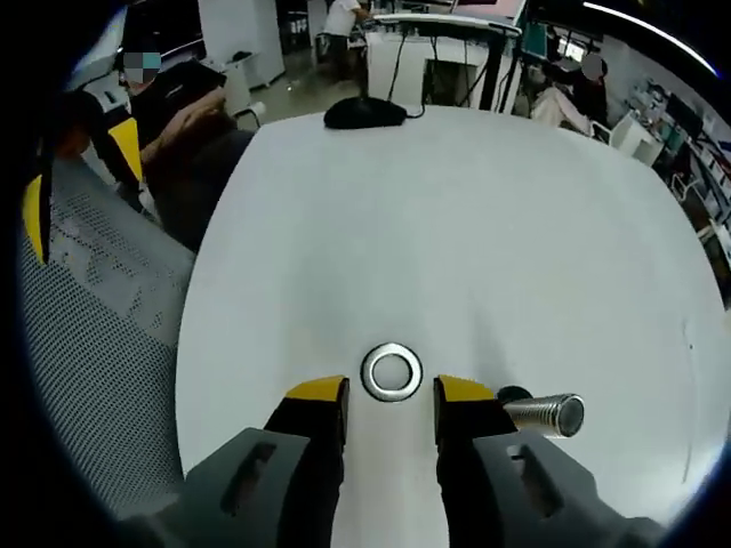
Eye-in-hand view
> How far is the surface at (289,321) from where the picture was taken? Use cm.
15.4 centimetres
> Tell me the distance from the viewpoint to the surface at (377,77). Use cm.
151.1 centimetres
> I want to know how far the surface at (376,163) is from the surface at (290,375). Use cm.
21.5 centimetres
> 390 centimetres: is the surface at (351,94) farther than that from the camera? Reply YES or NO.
NO
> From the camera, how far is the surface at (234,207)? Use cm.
21.6 centimetres
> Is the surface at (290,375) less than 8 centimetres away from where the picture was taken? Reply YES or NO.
NO
